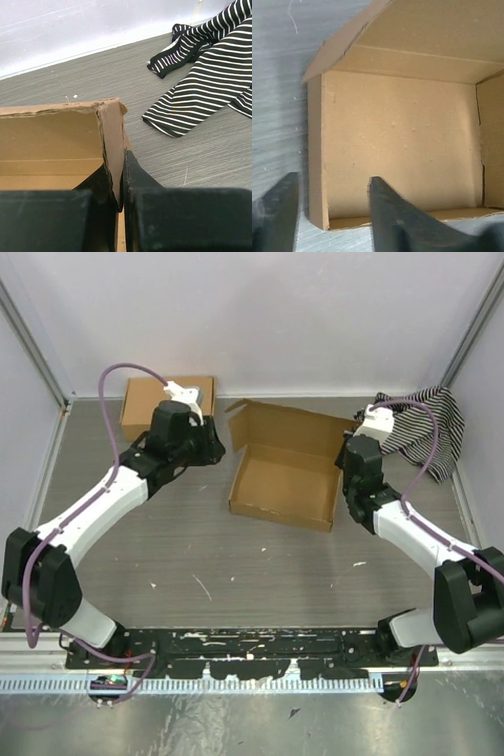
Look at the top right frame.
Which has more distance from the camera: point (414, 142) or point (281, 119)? Point (414, 142).
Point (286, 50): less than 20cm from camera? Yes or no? No.
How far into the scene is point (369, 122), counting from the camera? Roughly 37.6cm.
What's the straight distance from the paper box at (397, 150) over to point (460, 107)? Roughly 12.2cm.
